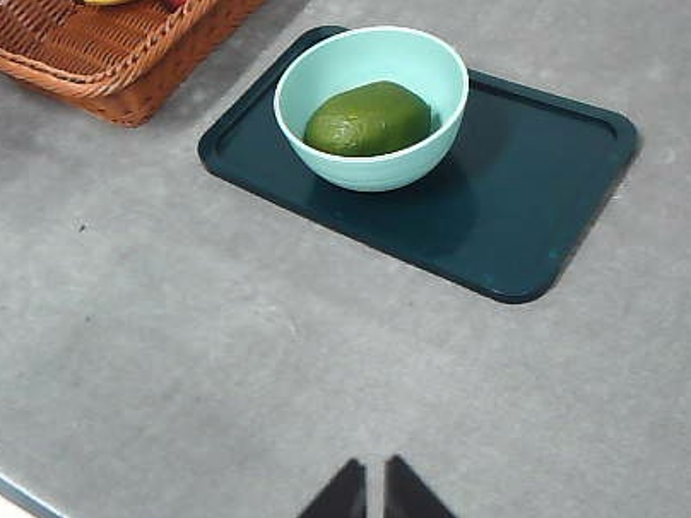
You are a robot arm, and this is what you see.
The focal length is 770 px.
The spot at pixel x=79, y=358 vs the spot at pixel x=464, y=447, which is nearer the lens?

The spot at pixel x=464, y=447 is closest.

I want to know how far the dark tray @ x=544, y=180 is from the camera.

Roughly 48.8 cm from the viewpoint.

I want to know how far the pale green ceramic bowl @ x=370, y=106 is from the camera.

Maybe 47.8 cm.

